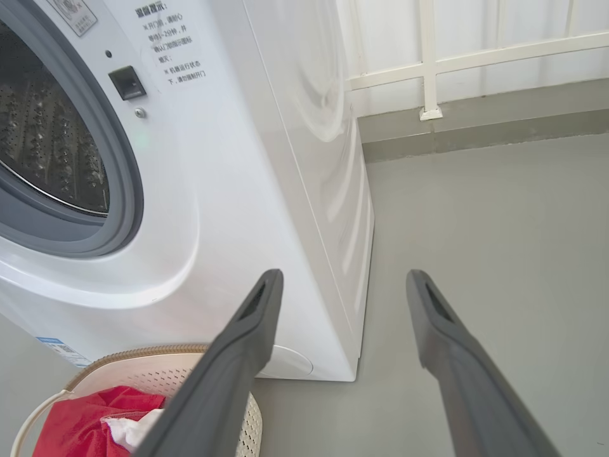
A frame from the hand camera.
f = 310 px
the steel drum at (25,127) distance from viewpoint (centimetres): 58
pixel (10,382) camera depth (centimetres): 71
which farther pixel (523,47) or pixel (523,178): pixel (523,47)
depth reading for pixel (207,366) (centimetres): 7
depth reading for pixel (554,229) (centimetres): 58
